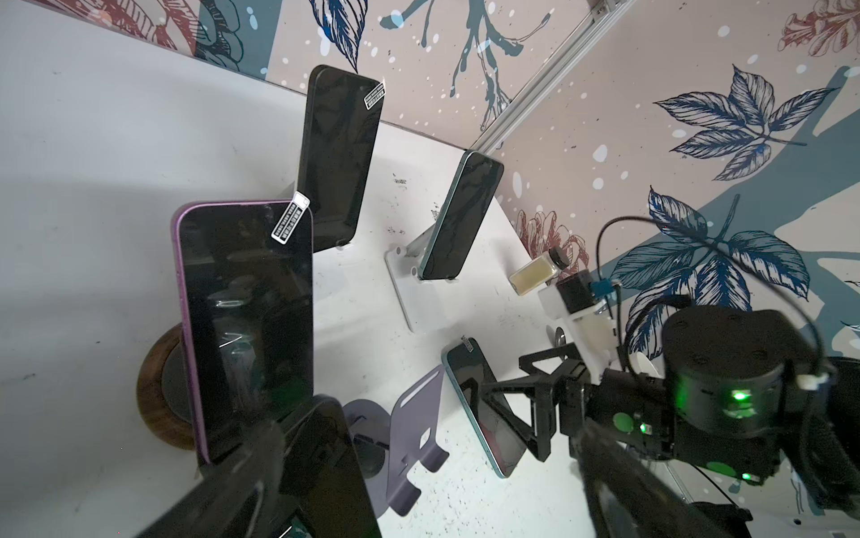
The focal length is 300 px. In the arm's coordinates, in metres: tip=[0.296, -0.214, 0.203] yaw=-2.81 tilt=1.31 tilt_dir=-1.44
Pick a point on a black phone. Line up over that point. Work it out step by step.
Black phone: pixel (345, 96)
Where the gripper would land: (332, 476)
Offset right in the image ~ -0.065 m (as if seen from straight overhead; perspective puts the point's pixel right of the landing spot)
Offset up in the image ~ 0.214 m
Image right, in the arm's axes = (cos(yaw), sin(yaw)) = (cos(-2.81), sin(-2.81)) = (-0.946, -0.326)
Image up, in the arm's axes = (-sin(yaw), cos(yaw)) = (0.326, -0.946)
Move = offset right * image right + offset up * image up = -0.065 * (-0.946, -0.326) + 0.214 * (0.326, -0.946) = (0.131, -0.181) m
Target = tip + move = (0.296, -0.214) + (0.131, -0.181) = (0.427, -0.395) m
Distance to move = sqrt(0.131**2 + (-0.181)**2) = 0.223 m
Already lined up (within 0.02 m)? 0.223 >= 0.02, so no
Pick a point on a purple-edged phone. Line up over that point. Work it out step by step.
Purple-edged phone: pixel (243, 273)
Where the gripper would land: (332, 476)
Offset right in the image ~ -0.070 m
Offset up in the image ~ 0.080 m
Image right, in the arm's axes = (cos(yaw), sin(yaw)) = (cos(-2.81), sin(-2.81)) = (-0.946, -0.326)
Image up, in the arm's axes = (-sin(yaw), cos(yaw)) = (0.326, -0.946)
Move = offset right * image right + offset up * image up = -0.070 * (-0.946, -0.326) + 0.080 * (0.326, -0.946) = (0.092, -0.053) m
Target = tip + move = (0.296, -0.214) + (0.092, -0.053) = (0.388, -0.267) m
Distance to move = sqrt(0.092**2 + (-0.053)**2) = 0.106 m
Already lined up (within 0.02 m)? 0.106 >= 0.02, so no
